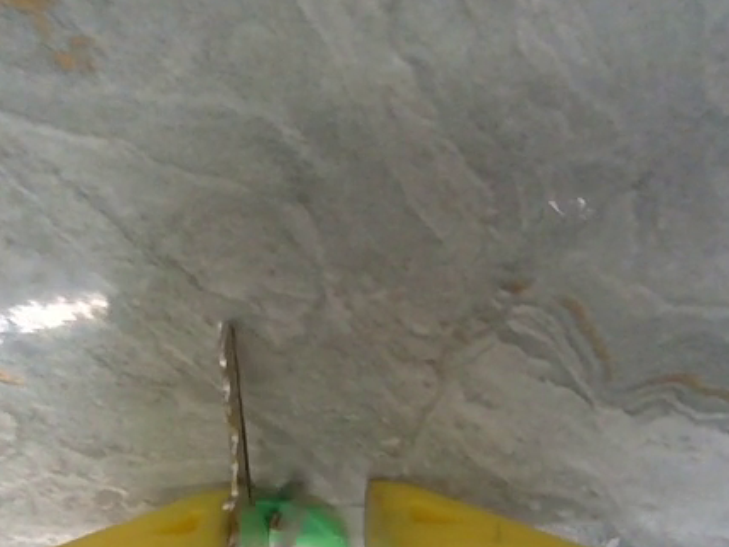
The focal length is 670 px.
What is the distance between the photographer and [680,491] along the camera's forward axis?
9.6cm

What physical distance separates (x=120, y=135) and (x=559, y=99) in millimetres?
45

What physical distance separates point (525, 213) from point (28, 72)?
0.054 meters

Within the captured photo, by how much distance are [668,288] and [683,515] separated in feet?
0.125

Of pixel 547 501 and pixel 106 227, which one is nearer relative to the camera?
pixel 106 227

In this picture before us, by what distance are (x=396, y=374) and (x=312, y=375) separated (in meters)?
0.010

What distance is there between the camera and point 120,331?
0.258 ft

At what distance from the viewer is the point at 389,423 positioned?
88 mm

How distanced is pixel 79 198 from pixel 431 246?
0.040m

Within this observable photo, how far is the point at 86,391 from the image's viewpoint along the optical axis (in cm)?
8.3

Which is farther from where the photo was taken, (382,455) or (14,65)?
(382,455)

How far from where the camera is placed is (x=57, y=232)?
72 mm

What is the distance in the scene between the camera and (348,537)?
0.097 metres

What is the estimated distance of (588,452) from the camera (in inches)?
3.60

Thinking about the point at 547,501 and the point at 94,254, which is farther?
the point at 547,501

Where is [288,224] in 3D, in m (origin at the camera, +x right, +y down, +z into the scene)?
(-0.009, -0.005, 0.074)

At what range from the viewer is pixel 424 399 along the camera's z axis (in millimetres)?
86

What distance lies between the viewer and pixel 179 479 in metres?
0.090

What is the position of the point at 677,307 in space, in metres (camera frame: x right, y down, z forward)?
(0.036, 0.004, 0.082)

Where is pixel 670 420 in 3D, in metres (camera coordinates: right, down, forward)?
(0.039, 0.019, 0.090)
